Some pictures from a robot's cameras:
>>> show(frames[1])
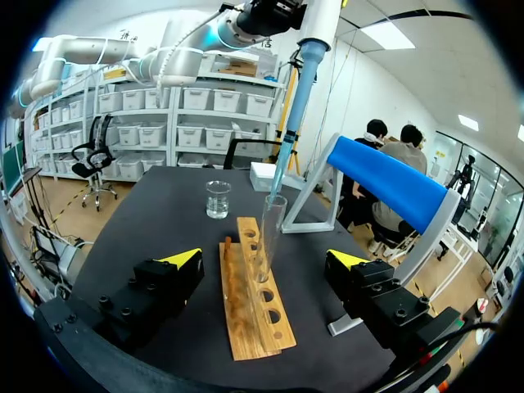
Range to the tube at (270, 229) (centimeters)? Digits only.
16.7
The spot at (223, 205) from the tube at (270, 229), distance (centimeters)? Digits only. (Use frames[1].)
28.6
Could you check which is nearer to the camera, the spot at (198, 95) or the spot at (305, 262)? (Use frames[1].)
spot at (305, 262)
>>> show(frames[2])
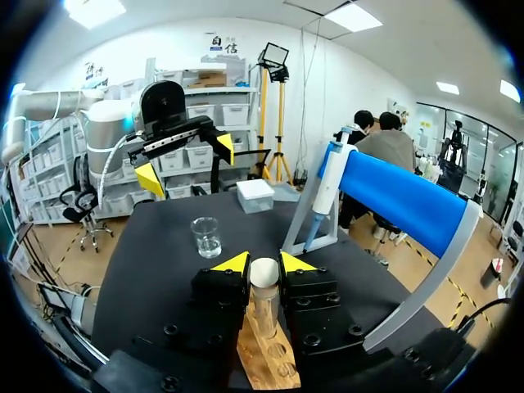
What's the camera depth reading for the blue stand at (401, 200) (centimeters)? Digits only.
16.5
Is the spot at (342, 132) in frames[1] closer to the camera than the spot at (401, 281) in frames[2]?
no
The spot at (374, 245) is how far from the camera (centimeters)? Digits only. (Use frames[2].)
143.6
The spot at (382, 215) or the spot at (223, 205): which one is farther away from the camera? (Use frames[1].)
spot at (382, 215)
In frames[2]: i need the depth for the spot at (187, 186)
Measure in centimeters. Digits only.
180.9
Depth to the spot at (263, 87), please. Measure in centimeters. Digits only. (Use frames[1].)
199.0
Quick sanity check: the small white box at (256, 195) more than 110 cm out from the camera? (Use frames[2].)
no
